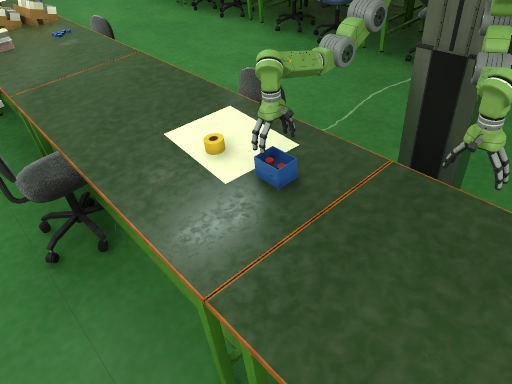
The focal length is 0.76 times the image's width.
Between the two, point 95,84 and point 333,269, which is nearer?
point 333,269

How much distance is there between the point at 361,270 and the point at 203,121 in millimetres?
1016

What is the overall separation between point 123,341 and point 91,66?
1.638 meters

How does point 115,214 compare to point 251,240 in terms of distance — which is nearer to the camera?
point 251,240

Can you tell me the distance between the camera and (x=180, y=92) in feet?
6.573

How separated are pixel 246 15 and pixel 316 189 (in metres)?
4.931

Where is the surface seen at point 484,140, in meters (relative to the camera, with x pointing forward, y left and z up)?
(1.003, -0.583, 0.131)

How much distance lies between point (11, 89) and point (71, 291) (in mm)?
1209

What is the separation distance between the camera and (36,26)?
10.742 feet

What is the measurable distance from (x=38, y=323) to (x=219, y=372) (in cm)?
100.0

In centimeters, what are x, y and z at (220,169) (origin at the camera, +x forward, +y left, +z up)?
(145.0, 13.1, 8.3)

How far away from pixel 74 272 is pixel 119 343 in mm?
564

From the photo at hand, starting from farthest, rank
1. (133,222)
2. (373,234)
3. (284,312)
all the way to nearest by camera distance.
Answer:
(133,222), (373,234), (284,312)

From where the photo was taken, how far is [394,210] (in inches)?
47.25

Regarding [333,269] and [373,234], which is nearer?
[333,269]

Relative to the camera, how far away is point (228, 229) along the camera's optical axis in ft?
3.947

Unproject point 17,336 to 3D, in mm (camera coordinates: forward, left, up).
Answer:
(1840, 1117, -677)

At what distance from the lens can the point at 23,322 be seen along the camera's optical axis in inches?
74.70

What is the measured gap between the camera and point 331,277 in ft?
3.377

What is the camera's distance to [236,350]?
1.488 m

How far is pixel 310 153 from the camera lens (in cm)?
147.7

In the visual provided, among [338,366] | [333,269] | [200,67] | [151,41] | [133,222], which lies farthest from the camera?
[151,41]

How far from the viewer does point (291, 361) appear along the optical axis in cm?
86.5
